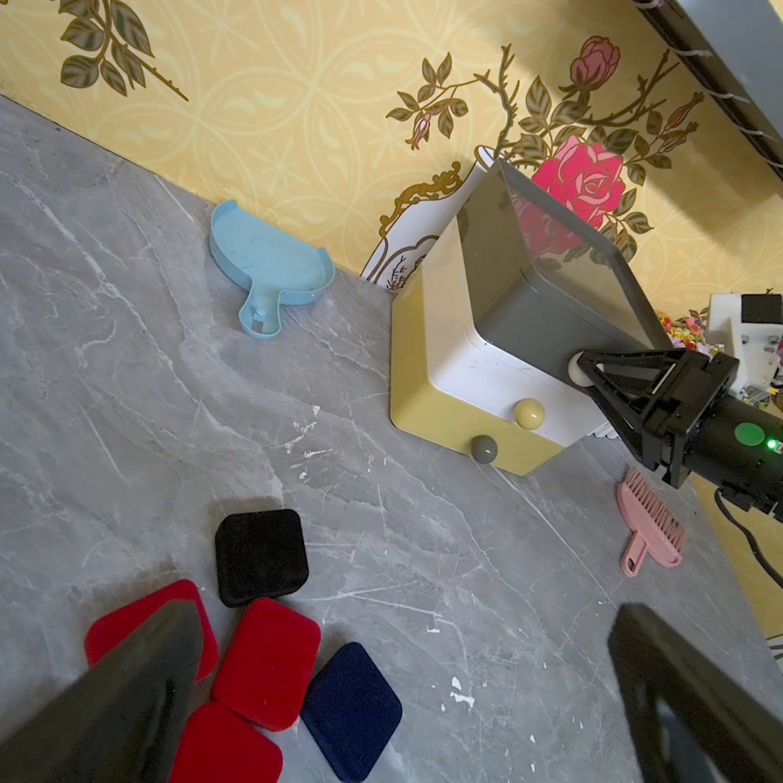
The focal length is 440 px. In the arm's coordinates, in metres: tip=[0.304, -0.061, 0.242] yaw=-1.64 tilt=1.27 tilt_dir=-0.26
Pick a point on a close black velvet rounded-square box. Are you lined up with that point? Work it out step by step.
Close black velvet rounded-square box: pixel (261, 550)
Spot straight below the gripper: (179, 734)
Gap right in the picture ≈ 0.023 m
Gap up in the picture ≈ 0.098 m
Picture right, in the arm's axes = (cos(yaw), sin(yaw)) = (cos(-1.64), sin(-1.64)) = (-0.069, -0.998)
Picture up, in the arm's axes = (-sin(yaw), cos(yaw)) = (0.998, -0.069)
Move = gap right × picture right + gap up × picture up = 0.023 × (-0.069, -0.998) + 0.098 × (0.998, -0.069) = (0.096, -0.030) m
Goal = tip + move = (0.304, -0.061) + (0.096, -0.030) = (0.400, -0.091) m
Distance to move = √(0.096² + (-0.030)²) = 0.101 m
Lined up (within 0.02 m)? 0.101 ≥ 0.02, so no
